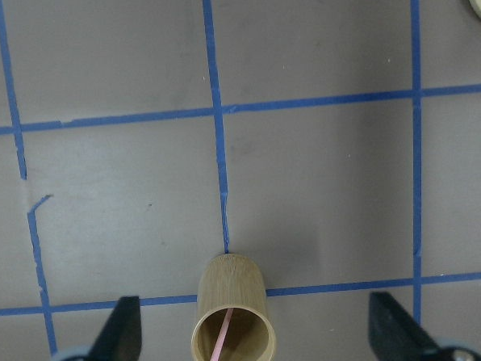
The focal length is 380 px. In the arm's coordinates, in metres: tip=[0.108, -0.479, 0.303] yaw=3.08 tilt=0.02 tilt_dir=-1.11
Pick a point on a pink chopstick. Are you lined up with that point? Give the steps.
Pink chopstick: pixel (218, 348)
Spot straight below the gripper: (237, 191)
Gap right in the picture ~ -0.024 m
Gap up in the picture ~ -0.146 m
Picture right, in the arm's axes = (cos(yaw), sin(yaw)) = (cos(3.08), sin(3.08)) = (-0.998, 0.062)
Picture up, in the arm's axes = (-sin(yaw), cos(yaw)) = (-0.062, -0.998)
Move = gap right * picture right + gap up * picture up = -0.024 * (-0.998, 0.062) + (-0.146) * (-0.062, -0.998) = (0.033, 0.144) m
Goal = tip + move = (0.108, -0.479) + (0.033, 0.144) = (0.141, -0.335) m
Distance to move = sqrt(0.033**2 + 0.144**2) = 0.148 m
Lined up (within 0.02 m)? 0.148 >= 0.02, so no
